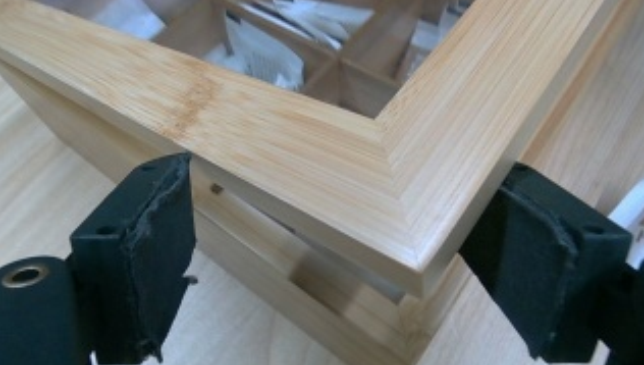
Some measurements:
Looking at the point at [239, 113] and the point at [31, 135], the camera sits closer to the point at [239, 113].
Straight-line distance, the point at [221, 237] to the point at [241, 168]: 64 millimetres.
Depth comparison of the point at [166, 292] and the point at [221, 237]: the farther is the point at [221, 237].
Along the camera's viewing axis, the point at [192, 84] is 114 millimetres out.
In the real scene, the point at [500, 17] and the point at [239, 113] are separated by 63 millimetres, point to point.
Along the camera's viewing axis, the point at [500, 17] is 103 millimetres out.
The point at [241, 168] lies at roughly 94 millimetres from the camera.
